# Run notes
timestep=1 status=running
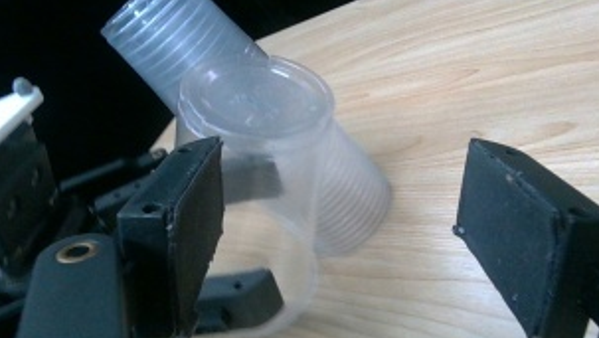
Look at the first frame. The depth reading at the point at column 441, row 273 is 8.8 in.
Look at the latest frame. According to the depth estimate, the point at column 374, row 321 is 9.1 in from the camera.
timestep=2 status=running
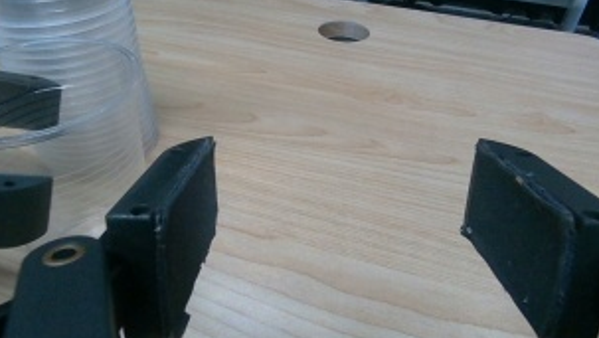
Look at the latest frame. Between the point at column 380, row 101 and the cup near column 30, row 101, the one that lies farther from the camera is the point at column 380, row 101.
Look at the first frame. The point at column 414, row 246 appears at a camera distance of 9.7 in.
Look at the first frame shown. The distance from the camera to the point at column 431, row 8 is 15.8 in.
